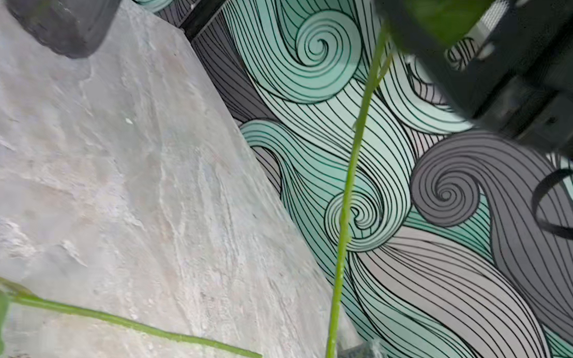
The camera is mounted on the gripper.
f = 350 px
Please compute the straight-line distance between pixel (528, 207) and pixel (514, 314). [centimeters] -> About 16.2cm apart.
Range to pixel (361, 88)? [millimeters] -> 683mm or so.
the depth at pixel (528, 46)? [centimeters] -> Its depth is about 17.9cm.
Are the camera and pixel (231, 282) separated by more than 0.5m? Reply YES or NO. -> NO
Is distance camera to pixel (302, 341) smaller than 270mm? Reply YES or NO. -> NO
